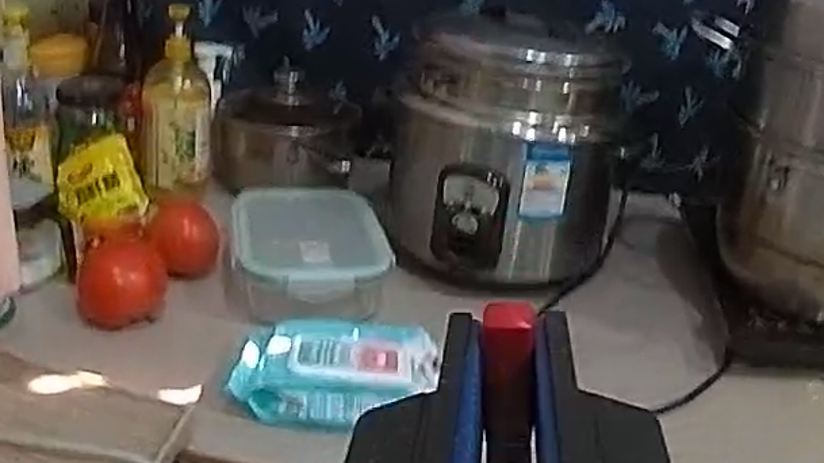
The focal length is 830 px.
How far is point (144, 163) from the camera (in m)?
0.90
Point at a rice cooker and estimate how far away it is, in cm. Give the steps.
Location: (513, 161)
Endpoints: (483, 290), (523, 27)
Apparent size = sqrt((523 - 483)**2 + (290 - 27)**2) = 266 px
Physical size ~ 26.7 cm
Distance from the camera = focal length * physical size / apparent size = 830 * 26.7 / 266 = 83.3 cm
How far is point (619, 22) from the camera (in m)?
1.06
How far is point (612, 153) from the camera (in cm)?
84.9
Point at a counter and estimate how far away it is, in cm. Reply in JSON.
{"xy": [777, 432], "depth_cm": 66.1}
